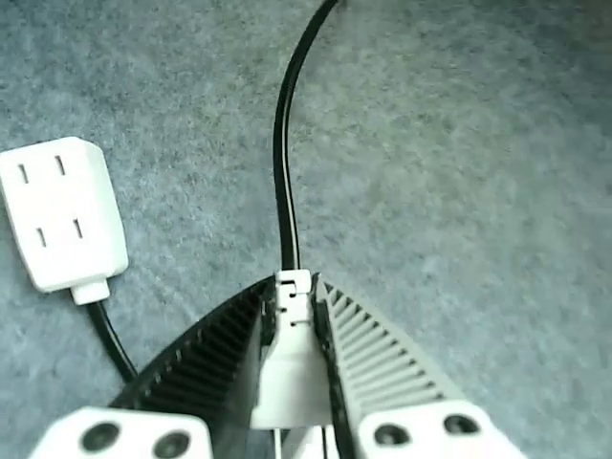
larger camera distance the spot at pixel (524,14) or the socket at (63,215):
the spot at pixel (524,14)
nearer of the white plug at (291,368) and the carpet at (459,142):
the white plug
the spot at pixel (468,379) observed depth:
16.7 cm
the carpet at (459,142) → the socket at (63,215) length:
14.9 cm
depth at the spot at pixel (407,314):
16.7 cm
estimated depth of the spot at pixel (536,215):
17.4 cm
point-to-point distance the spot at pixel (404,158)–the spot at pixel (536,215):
5.8 cm
